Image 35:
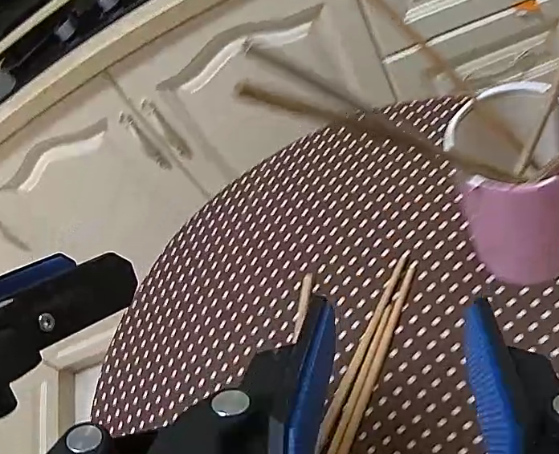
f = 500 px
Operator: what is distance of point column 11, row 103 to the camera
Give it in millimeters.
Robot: 774 mm
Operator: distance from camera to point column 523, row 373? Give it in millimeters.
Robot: 84 mm
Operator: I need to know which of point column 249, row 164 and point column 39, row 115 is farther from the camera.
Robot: Point column 249, row 164
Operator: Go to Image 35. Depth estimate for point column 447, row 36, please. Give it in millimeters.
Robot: 749 mm
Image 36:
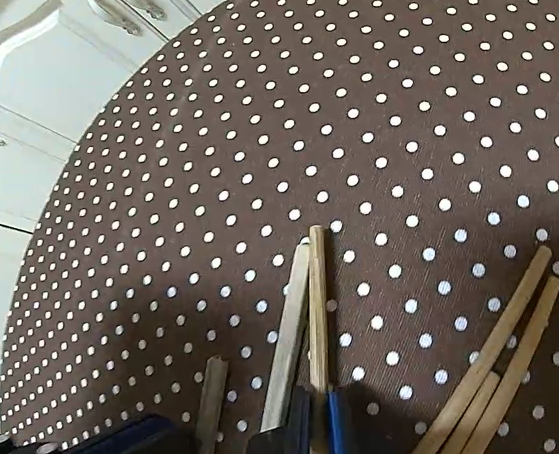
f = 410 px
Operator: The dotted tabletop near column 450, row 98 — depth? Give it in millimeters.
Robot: 131 mm
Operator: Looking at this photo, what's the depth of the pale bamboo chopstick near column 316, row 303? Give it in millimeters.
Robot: 127 mm
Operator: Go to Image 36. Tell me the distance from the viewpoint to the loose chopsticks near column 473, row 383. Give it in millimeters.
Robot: 100 mm
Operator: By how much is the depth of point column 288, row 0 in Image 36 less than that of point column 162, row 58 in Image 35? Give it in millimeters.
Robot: 545 mm
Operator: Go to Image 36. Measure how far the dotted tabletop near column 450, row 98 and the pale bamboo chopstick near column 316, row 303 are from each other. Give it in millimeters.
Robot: 85 mm
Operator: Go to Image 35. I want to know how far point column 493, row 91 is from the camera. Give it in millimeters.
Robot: 261 mm
